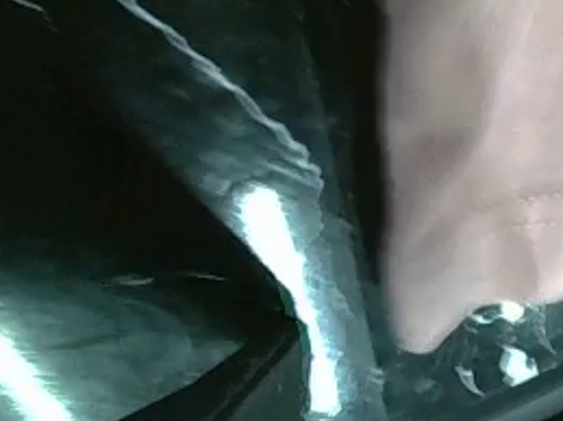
How far into the scene is the spot at column 455, row 313, counting from the camera?
(a) 0.077 m (b) 0.019 m (c) 0.154 m (d) 0.039 m
(c) 0.154 m
How far into the scene is the spot at column 214, row 304, counting from the camera?
(a) 0.267 m (b) 0.076 m (c) 0.040 m (d) 0.142 m
(d) 0.142 m
How far into the scene is the spot at column 346, row 391, counting from the camera?
(a) 0.083 m (b) 0.058 m (c) 0.167 m (d) 0.118 m
(c) 0.167 m
How far into the scene is the spot at column 379, row 254, counting from the camera?
(a) 0.265 m (b) 0.046 m (c) 0.148 m (d) 0.082 m
(c) 0.148 m
